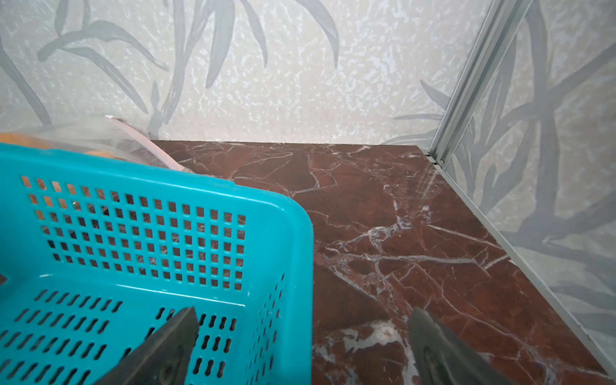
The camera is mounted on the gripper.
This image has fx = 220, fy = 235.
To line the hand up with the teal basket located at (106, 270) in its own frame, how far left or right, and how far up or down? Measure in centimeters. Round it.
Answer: left: 18 centimeters, down: 6 centimeters
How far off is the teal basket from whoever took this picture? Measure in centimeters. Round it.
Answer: 19 centimeters
